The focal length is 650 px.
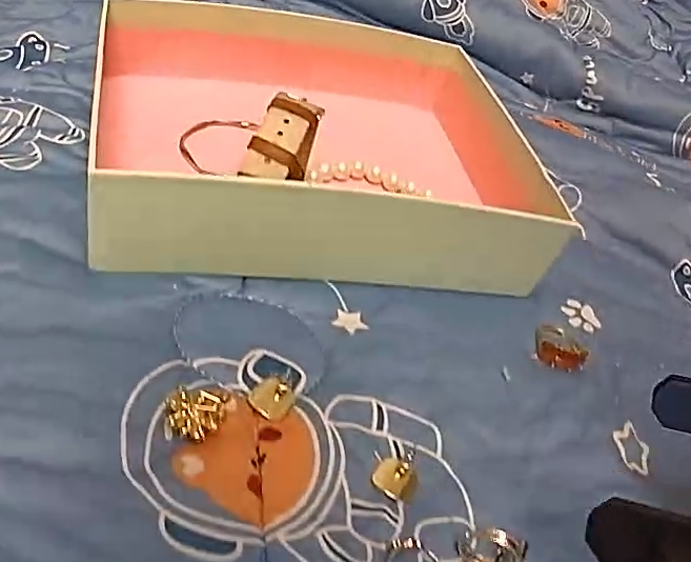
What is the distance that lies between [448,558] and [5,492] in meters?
0.12

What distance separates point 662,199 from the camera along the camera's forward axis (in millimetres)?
396

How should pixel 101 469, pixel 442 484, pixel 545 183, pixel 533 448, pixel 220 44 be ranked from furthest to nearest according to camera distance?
pixel 220 44 > pixel 545 183 > pixel 533 448 > pixel 442 484 > pixel 101 469

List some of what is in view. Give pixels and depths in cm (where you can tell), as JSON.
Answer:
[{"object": "strapped watch", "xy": [284, 151], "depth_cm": 23.1}, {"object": "gold stone ring", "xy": [561, 344]}, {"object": "thin bangle", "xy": [210, 136]}]

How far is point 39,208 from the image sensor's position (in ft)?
0.78

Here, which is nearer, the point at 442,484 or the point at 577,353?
the point at 442,484

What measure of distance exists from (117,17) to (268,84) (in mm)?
92

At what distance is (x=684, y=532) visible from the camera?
12.8 centimetres

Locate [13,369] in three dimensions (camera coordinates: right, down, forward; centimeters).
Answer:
(-9.8, 2.5, 17.1)

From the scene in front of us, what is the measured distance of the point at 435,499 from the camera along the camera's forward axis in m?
0.19

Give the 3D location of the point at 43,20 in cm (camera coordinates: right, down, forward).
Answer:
(-19.2, -18.8, 38.4)

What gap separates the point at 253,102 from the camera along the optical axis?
33.8cm

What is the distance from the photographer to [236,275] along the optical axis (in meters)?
0.25

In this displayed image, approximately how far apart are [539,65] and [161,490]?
0.54 metres

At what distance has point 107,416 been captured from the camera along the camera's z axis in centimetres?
17.1

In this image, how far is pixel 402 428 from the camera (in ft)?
0.68

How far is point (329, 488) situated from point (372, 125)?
9.08 inches

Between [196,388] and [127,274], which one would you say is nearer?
[196,388]
